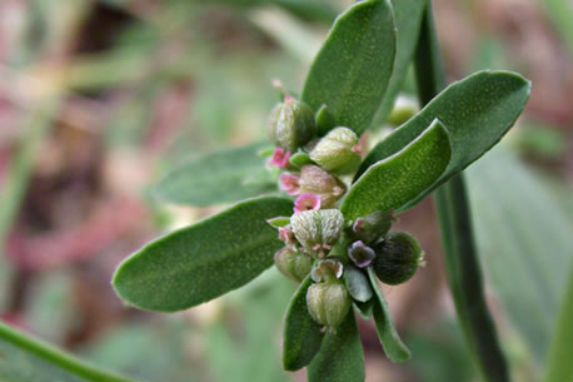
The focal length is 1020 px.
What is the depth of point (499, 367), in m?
0.08
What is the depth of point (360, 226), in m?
0.06
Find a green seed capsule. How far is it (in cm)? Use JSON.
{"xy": [292, 124], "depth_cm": 6.5}
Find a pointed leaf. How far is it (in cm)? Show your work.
Position in the image: (203, 258)
Edges: (120, 297), (290, 212)
Span in the image = sqrt((290 - 120)**2 + (297 - 212)**2) = 190 px
Real span ~ 1.2 cm
Depth = focal length * real span / span in the image = 1020 * 1.2 / 190 = 6.4 cm
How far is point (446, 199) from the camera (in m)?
0.07
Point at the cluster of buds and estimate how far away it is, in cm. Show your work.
Position in the image: (324, 219)
Edges: (284, 94), (359, 299)
Span in the image = sqrt((359 - 284)**2 + (299 - 94)**2) = 218 px
Real span ~ 1.3 cm
Depth = focal length * real span / span in the image = 1020 * 1.3 / 218 = 6.1 cm
